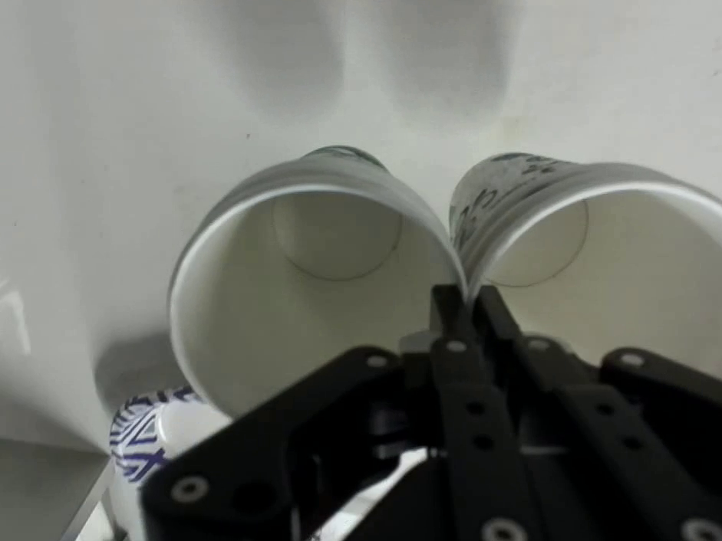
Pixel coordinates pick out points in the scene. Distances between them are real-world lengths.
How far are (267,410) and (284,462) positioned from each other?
1.4cm

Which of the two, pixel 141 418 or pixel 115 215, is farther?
pixel 141 418

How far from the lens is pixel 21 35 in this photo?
33.1cm

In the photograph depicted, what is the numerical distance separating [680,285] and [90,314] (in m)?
0.397

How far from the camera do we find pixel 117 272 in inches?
16.05

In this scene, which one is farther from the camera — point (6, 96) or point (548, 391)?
point (6, 96)

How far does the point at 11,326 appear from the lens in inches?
17.59

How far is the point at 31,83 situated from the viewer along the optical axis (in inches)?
13.56

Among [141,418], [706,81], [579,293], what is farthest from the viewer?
[141,418]

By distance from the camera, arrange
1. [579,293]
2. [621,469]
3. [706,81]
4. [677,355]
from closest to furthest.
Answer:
1. [621,469]
2. [677,355]
3. [579,293]
4. [706,81]

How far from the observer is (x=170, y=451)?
0.486m

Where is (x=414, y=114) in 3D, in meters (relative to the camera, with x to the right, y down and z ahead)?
(0.031, -0.091, 0.327)

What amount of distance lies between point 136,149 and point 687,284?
1.031 feet

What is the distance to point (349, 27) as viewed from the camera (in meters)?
0.308

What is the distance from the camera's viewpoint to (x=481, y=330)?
149mm

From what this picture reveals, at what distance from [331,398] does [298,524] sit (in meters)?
0.023

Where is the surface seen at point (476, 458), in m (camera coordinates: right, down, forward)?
(0.017, 0.028, 0.085)

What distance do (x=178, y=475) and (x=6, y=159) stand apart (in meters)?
0.367

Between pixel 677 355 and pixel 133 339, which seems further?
pixel 133 339

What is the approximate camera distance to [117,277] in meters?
0.409

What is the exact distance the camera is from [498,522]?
70 millimetres

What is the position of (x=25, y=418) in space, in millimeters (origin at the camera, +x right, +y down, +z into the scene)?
(-299, 132, 503)

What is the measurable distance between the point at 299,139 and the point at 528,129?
0.135 meters
